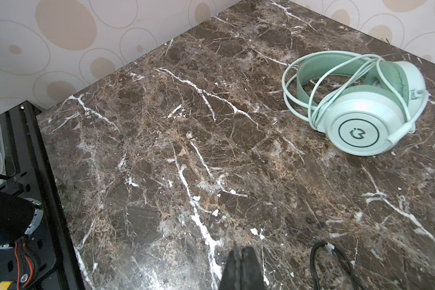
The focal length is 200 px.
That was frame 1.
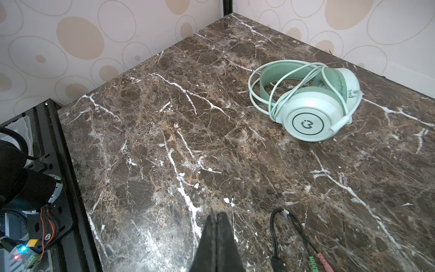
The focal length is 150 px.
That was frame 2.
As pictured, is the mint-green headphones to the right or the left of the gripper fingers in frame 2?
right

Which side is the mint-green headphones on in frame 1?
right

